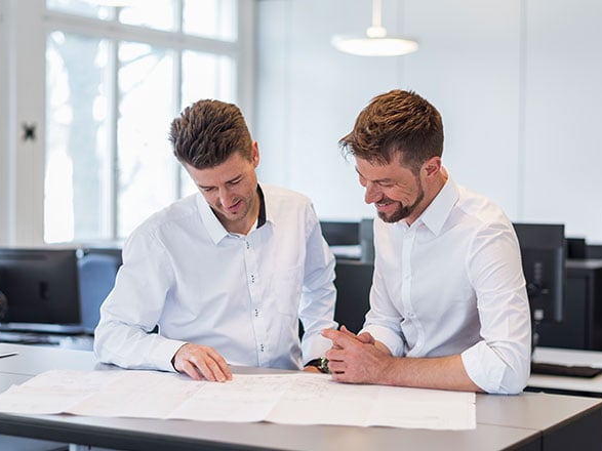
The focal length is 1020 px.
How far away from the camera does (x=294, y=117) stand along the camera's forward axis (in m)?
9.63

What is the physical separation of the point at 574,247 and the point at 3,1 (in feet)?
14.8

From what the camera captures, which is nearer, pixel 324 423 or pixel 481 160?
pixel 324 423

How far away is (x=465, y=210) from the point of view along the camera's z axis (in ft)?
8.46

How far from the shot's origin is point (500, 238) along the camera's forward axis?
2.49 meters

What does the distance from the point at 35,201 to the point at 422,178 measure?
5845 mm

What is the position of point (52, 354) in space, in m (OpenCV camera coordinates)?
(-0.73, 0.38, 2.99)

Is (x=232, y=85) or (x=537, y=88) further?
(x=232, y=85)

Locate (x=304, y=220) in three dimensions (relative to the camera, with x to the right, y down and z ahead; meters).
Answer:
(0.01, -0.01, 3.13)

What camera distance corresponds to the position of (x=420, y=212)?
261 cm

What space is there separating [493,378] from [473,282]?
271mm

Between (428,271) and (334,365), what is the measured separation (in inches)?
14.8

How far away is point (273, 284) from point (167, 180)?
21.0 ft

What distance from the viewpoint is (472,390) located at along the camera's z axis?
237 centimetres

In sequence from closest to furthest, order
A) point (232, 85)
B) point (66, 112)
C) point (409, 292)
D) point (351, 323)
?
1. point (409, 292)
2. point (351, 323)
3. point (66, 112)
4. point (232, 85)

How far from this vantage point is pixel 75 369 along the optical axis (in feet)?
8.85

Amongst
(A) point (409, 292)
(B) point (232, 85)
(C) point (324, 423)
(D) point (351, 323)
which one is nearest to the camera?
(C) point (324, 423)

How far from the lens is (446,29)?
28.7ft

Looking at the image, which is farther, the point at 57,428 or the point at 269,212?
the point at 269,212

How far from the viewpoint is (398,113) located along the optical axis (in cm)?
245

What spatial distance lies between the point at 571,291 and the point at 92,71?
4.38 m

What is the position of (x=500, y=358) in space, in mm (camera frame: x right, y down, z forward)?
(457, 303, 2343)

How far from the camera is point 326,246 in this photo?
3266 mm
